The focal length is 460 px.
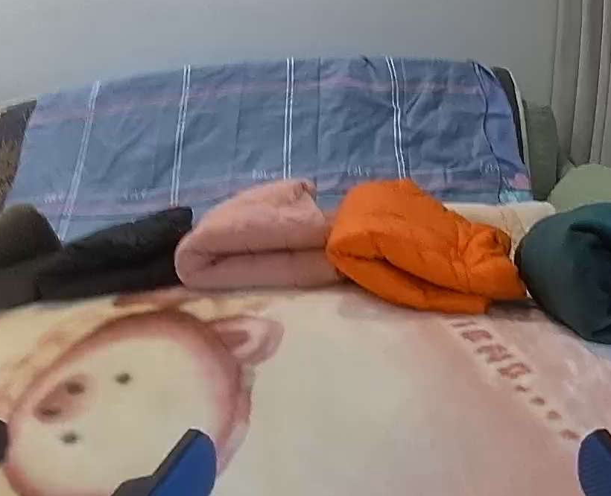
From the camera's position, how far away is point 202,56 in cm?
135.4

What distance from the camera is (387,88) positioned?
1.266 metres

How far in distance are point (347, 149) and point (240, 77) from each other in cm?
39.3

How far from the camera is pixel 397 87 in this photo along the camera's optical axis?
4.153ft

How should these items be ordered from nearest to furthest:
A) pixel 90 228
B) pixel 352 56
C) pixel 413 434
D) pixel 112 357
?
pixel 413 434 < pixel 112 357 < pixel 90 228 < pixel 352 56

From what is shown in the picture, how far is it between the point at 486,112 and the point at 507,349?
1011 mm

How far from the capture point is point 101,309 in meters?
0.574

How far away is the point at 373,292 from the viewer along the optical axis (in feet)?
1.777

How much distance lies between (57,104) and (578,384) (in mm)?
1520

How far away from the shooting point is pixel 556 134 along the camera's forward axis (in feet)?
4.319

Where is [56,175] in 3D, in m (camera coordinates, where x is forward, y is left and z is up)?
(1.204, 0.744, 0.229)

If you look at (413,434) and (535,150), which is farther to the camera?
(535,150)

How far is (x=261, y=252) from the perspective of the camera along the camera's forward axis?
0.587 metres

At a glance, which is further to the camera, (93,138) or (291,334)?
(93,138)

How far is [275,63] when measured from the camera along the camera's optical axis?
4.234 ft

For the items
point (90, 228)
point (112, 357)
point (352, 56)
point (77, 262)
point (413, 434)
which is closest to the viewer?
point (413, 434)

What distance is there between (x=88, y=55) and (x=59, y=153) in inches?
14.53

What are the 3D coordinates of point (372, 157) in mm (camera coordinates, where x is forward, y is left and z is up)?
(1217, -176, 246)

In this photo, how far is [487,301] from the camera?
510 millimetres

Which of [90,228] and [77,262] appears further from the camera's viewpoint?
[90,228]

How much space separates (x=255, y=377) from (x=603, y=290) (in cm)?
35.8

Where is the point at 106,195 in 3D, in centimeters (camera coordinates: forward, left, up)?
(119.5, 56.1, 15.6)

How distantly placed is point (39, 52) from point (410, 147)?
4.302ft
